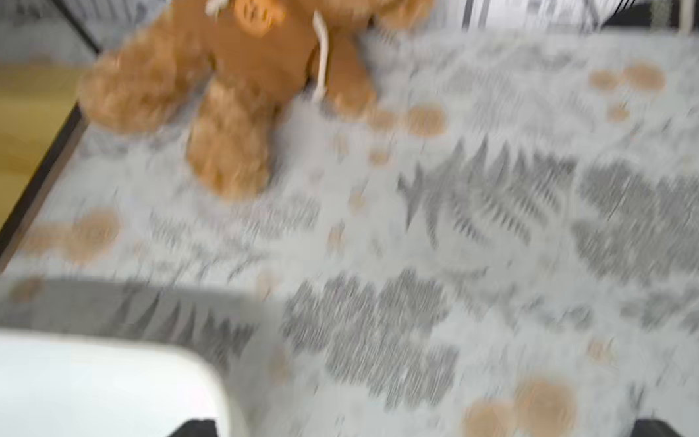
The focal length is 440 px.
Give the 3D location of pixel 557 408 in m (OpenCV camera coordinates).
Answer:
(0.136, 0.115, 0.277)

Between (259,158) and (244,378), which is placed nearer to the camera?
(244,378)

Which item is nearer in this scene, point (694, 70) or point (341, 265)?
point (341, 265)

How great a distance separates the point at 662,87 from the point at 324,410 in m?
0.394

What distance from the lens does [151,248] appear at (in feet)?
1.267

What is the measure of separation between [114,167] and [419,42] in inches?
12.01

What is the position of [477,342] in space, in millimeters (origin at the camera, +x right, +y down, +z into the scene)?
(91, 80, 305)

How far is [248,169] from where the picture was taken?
0.356m

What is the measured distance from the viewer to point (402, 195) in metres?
0.368

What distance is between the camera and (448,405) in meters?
0.292

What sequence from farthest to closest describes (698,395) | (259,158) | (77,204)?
1. (77,204)
2. (259,158)
3. (698,395)

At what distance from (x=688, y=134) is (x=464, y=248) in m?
0.229

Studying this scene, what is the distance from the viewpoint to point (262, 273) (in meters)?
0.358

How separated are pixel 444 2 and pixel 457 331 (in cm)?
31.9

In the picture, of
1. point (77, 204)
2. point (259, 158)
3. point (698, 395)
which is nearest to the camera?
point (698, 395)

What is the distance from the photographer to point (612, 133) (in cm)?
36.0

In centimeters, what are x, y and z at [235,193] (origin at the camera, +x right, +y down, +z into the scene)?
(-8.5, -1.9, 36.4)

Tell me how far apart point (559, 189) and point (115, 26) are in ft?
1.682

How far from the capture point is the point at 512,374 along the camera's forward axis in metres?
0.292

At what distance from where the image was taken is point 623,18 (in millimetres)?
409

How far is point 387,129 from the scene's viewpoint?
0.402 metres

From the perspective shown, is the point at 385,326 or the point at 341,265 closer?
the point at 385,326

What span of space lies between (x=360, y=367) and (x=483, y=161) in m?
0.186
